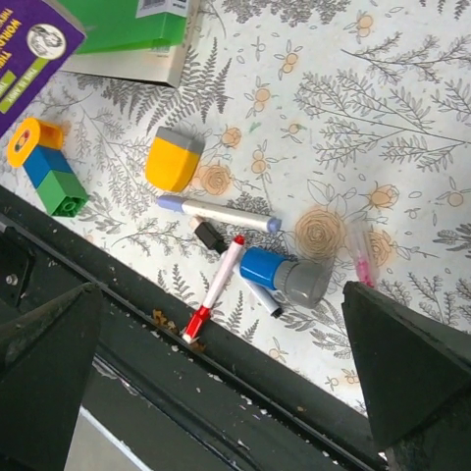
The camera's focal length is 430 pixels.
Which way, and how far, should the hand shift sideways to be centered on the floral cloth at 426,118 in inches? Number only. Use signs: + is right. 5.6
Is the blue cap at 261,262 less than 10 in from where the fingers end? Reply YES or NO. YES
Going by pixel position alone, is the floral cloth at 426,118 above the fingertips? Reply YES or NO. YES
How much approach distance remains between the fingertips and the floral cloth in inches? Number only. 6.9
